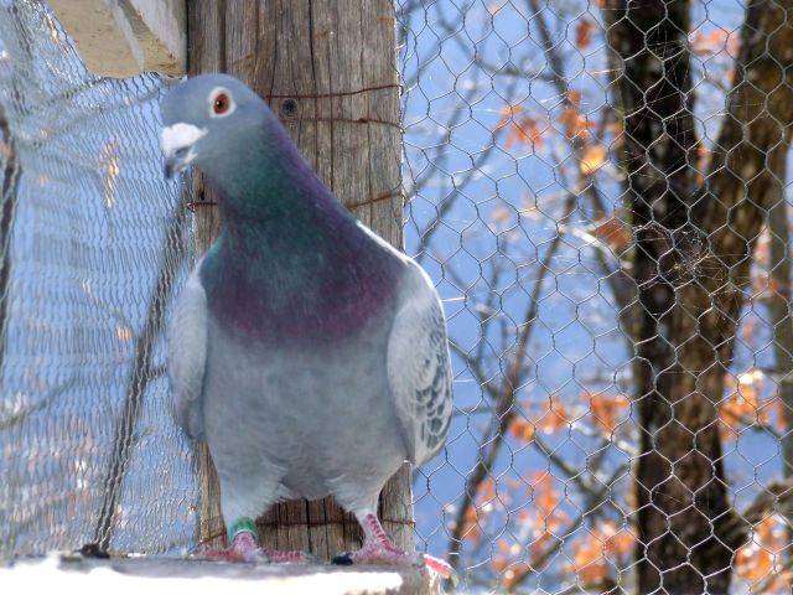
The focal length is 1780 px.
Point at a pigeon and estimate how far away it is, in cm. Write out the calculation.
Pixel: (297, 331)
Edges: (219, 74), (368, 562)
Size in the image = sqrt((368 - 219)**2 + (562 - 74)**2) = 510 px
True size ~ 24.0 cm
Depth = focal length * true size / size in the image = 1780 * 24.0 / 510 = 83.8 cm
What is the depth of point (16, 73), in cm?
78.0
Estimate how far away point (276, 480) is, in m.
0.868
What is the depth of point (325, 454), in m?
0.850
